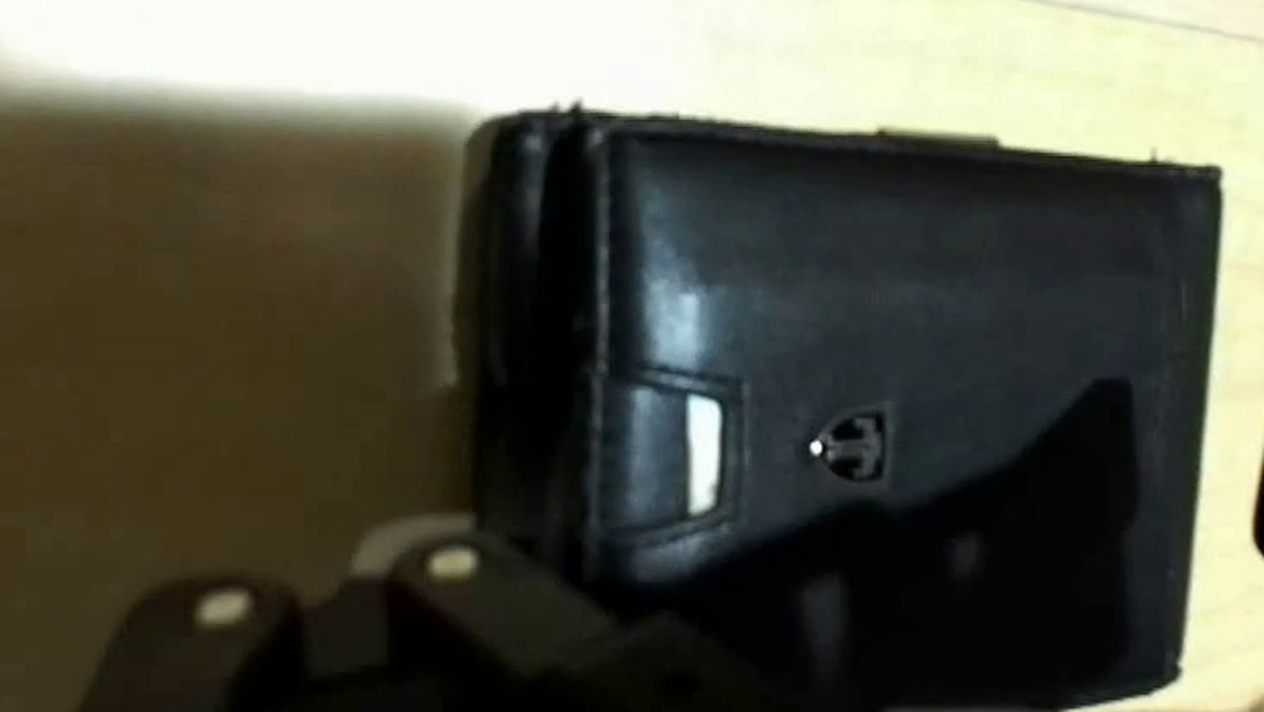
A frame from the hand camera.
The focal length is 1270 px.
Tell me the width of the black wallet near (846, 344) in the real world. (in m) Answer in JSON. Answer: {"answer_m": 0.074}
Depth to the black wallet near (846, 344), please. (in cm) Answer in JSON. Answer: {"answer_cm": 16.7}
